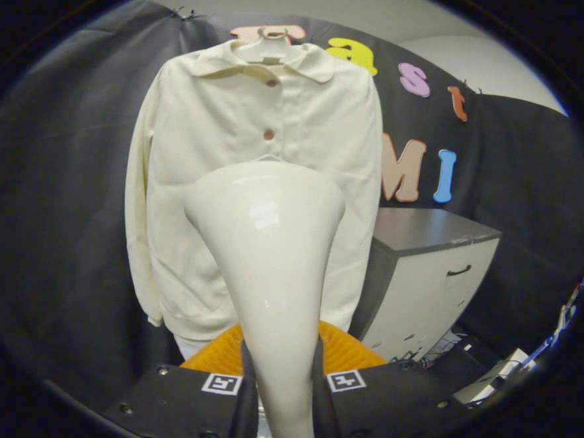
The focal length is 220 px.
d(the cream buttoned cotton jacket seen at (228, 155), pixel (170, 146)) - 9 cm
range pixel (273, 296) to pixel (293, 383) - 6 cm
pixel (127, 232)–pixel (133, 132) distance - 18 cm
the cream buttoned cotton jacket seen at (228, 155) distance from viewpoint - 28 cm
farther item, pixel (133, 132) vs pixel (231, 378) - Pixel (133, 132)
measured depth of pixel (273, 296) - 10 cm
depth order pixel (393, 103) vs pixel (170, 146) - farther - Pixel (393, 103)
